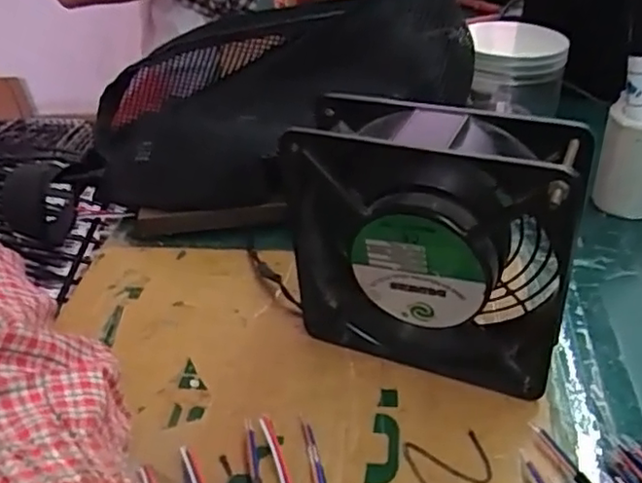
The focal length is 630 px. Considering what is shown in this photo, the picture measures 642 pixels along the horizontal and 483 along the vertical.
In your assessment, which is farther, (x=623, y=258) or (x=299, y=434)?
(x=623, y=258)

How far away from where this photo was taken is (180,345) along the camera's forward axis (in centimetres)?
33.7

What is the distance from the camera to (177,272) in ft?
1.259

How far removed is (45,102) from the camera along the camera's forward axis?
2.055m

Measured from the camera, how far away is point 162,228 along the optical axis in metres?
0.409

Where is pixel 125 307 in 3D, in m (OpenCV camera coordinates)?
(-0.111, 0.037, 0.362)

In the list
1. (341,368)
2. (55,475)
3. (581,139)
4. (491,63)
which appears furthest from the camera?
(491,63)

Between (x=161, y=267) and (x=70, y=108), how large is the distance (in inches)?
72.17

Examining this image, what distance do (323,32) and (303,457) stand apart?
26.2cm

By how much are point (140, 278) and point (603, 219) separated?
285mm

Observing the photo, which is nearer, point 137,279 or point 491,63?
point 137,279

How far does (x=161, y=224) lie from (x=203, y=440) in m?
0.166

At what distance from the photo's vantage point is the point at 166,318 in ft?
1.160

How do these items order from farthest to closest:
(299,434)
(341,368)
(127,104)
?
(127,104), (341,368), (299,434)

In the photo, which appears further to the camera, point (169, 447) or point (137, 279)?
point (137, 279)

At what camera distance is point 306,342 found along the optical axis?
1.078 ft

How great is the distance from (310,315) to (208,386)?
6.2cm

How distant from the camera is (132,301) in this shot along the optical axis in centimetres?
36.5

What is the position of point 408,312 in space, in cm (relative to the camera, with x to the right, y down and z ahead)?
(4.0, 3.2, 28.8)

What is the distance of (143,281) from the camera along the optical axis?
0.376m

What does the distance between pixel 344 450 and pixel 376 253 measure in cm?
8.6

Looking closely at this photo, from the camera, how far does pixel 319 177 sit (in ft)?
0.889

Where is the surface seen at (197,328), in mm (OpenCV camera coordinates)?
(-67, 47, 346)
